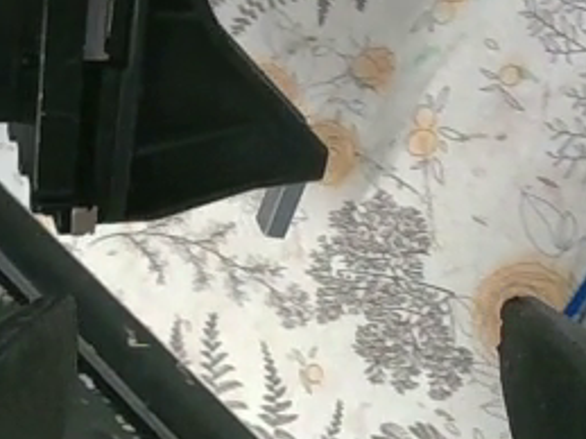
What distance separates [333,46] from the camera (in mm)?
368

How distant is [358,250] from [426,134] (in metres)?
0.05

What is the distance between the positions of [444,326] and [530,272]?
0.126 feet

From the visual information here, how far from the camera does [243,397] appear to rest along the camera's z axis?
0.38 meters

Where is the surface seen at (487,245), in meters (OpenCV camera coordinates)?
(0.071, 0.010, 0.325)

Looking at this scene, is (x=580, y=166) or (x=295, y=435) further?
(x=295, y=435)

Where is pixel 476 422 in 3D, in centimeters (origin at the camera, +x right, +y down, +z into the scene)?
(6.6, 7.3, 32.2)

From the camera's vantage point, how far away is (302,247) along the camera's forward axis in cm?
36.8

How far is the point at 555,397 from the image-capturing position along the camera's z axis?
0.12m

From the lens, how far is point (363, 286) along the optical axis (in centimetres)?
35.1

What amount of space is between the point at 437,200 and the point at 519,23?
0.236 ft

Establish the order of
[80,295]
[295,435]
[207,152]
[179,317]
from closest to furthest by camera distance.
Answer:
[207,152] → [295,435] → [179,317] → [80,295]

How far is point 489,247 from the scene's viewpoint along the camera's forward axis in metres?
0.33

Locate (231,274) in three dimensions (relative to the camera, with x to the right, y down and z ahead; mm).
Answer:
(-27, 24, 386)

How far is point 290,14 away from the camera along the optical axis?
0.38 m

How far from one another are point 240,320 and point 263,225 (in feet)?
0.14

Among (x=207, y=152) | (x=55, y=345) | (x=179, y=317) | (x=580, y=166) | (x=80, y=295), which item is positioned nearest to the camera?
(x=55, y=345)

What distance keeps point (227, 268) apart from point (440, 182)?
10.4 cm

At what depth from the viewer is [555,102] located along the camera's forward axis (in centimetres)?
31.6

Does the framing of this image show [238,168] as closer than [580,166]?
Yes

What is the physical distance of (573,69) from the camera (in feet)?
1.03

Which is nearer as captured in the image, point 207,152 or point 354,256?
point 207,152

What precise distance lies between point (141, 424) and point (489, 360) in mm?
173
